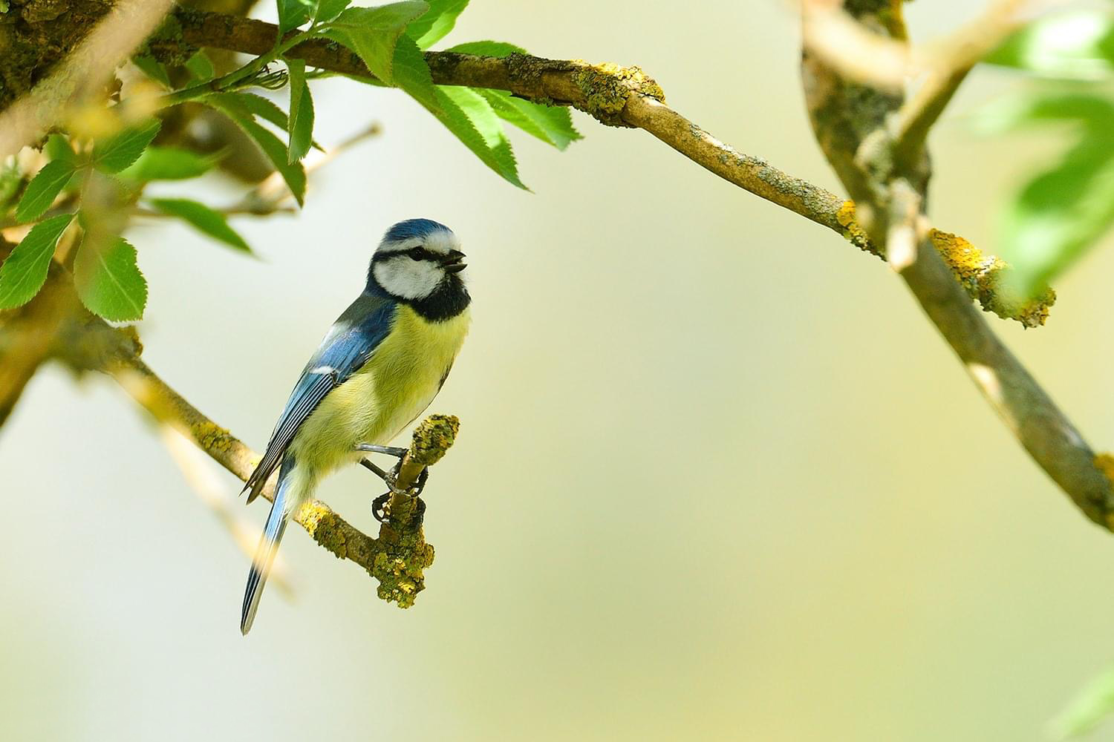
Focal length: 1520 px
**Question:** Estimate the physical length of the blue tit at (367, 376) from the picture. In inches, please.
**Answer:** It comes to about 4.9 in.

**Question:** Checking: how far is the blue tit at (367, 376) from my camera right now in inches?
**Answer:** 16.6 in.

